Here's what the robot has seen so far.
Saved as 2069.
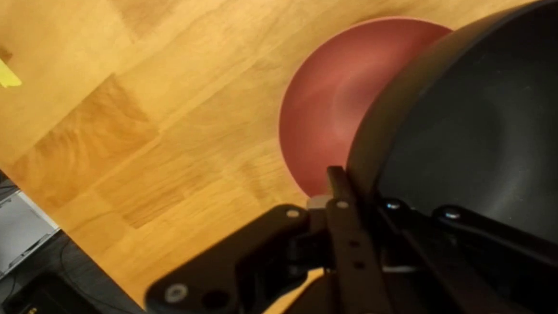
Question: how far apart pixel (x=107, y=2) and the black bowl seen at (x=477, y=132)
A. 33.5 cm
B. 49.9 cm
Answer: A

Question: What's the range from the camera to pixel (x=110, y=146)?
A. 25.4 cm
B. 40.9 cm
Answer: B

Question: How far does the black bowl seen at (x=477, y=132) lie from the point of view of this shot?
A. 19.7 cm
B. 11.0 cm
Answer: A

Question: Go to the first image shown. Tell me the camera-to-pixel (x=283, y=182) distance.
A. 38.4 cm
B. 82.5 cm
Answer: A

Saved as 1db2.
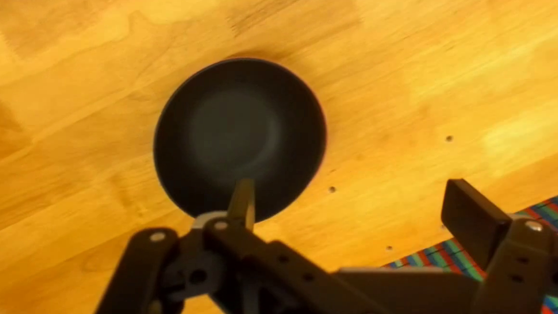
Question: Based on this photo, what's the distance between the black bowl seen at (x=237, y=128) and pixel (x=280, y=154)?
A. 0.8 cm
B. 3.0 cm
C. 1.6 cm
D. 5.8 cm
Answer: D

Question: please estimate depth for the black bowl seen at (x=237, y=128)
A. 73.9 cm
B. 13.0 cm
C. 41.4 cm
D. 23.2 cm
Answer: C

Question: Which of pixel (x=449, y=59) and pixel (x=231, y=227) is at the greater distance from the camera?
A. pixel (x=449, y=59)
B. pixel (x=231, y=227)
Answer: A

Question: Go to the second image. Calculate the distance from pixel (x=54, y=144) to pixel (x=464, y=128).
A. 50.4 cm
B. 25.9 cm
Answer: A

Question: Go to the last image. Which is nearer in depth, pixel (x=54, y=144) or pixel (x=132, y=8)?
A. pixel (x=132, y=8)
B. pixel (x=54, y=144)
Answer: A

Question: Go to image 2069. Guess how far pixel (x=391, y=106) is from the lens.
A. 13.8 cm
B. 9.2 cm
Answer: A

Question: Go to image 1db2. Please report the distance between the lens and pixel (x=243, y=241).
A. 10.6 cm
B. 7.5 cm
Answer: A

